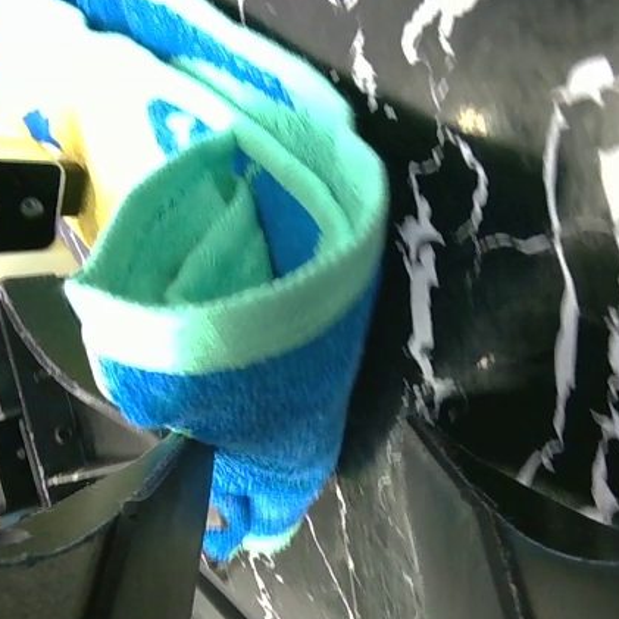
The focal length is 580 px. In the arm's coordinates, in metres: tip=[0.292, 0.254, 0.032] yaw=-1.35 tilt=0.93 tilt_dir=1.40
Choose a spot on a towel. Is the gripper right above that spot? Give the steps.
Towel: pixel (136, 68)
Going straight down, the gripper lands at: (370, 396)
Offset right in the picture ≈ -0.094 m
Offset up in the picture ≈ 0.079 m
Picture right, in the arm's axes = (cos(yaw), sin(yaw)) = (cos(-1.35), sin(-1.35)) = (0.219, -0.976)
Picture up, in the arm's axes = (-sin(yaw), cos(yaw)) = (0.976, 0.219)
Move = offset right × picture right + offset up × picture up = -0.094 × (0.219, -0.976) + 0.079 × (0.976, 0.219) = (0.057, 0.109) m
Goal = tip + move = (0.292, 0.254) + (0.057, 0.109) = (0.349, 0.363) m
Length of the move = √(0.057² + 0.109²) = 0.123 m
Lined up (within 0.02 m)? 0.123 ≥ 0.02, so no
